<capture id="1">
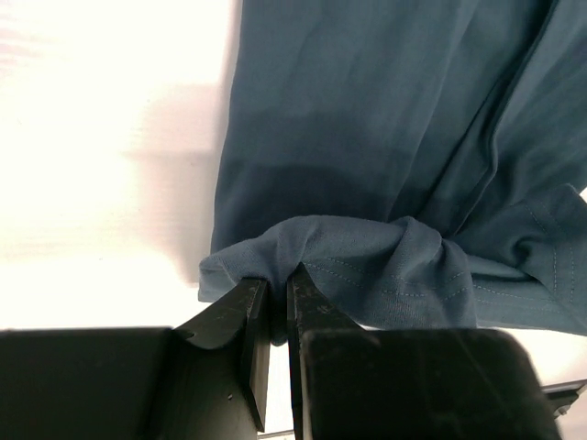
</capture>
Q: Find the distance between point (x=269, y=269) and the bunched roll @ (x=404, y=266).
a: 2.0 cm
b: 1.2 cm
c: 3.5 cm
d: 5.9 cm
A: d
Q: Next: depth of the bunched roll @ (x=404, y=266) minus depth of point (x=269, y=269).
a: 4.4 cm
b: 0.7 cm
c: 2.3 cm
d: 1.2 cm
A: c
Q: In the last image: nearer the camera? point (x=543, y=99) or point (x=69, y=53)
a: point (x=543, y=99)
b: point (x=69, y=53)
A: b
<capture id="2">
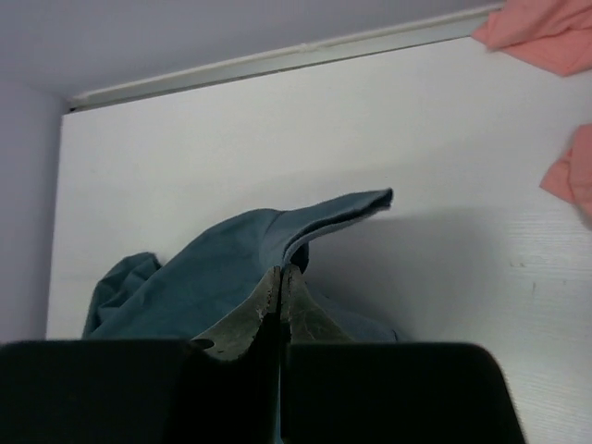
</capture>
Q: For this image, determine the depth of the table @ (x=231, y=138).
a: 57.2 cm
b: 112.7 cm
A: a
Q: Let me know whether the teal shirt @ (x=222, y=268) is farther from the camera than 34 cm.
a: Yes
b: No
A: a
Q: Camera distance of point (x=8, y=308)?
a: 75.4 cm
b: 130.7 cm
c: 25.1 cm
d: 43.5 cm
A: a
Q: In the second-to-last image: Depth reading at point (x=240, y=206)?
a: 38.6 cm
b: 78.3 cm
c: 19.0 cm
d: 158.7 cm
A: c
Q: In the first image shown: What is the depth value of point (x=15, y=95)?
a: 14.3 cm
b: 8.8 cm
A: a
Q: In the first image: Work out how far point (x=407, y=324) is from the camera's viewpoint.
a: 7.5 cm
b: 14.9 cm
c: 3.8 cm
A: b
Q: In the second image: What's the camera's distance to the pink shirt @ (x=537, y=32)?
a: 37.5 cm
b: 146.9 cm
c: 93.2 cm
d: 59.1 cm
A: a
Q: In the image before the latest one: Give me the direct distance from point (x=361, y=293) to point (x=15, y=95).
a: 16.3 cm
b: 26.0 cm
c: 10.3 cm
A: a
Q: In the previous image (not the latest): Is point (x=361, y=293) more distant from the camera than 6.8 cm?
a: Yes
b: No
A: a
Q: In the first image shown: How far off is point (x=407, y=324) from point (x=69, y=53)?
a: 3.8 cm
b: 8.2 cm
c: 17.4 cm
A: c
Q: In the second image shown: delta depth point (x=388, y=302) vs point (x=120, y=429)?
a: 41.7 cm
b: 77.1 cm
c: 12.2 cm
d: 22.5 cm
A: a
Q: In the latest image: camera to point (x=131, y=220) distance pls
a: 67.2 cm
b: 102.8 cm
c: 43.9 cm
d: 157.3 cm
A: a
